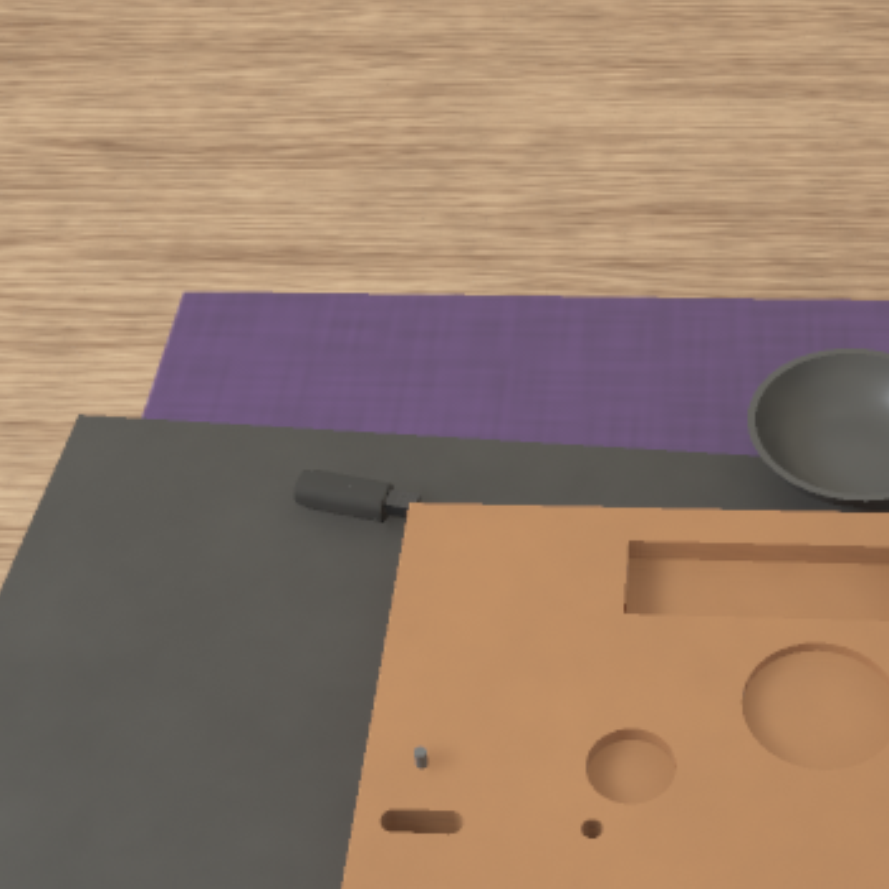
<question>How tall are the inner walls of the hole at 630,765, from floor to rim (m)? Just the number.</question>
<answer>0.006</answer>
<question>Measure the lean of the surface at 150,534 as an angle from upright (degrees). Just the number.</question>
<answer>90</answer>
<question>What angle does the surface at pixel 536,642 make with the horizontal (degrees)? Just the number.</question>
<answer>0</answer>
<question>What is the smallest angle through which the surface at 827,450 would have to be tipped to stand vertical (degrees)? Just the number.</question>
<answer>90</answer>
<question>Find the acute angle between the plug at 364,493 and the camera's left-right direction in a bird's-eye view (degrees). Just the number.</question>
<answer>19</answer>
